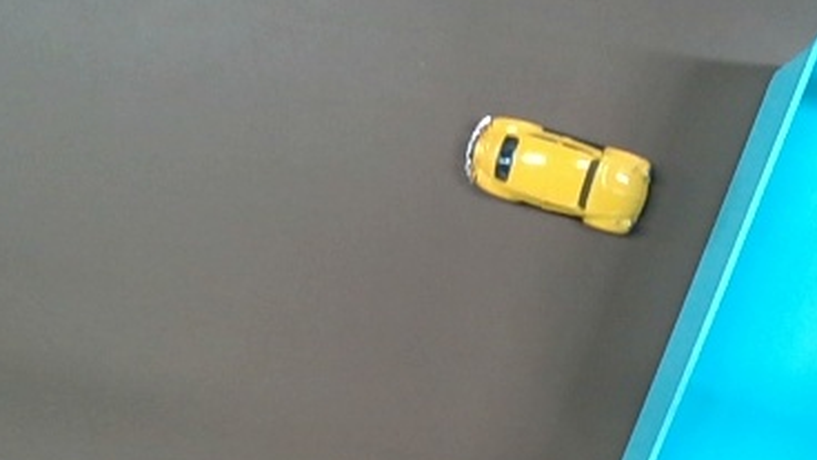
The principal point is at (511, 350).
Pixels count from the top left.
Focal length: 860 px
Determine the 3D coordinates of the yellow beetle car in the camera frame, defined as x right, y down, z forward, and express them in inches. (0.4, -4.2, 19.5)
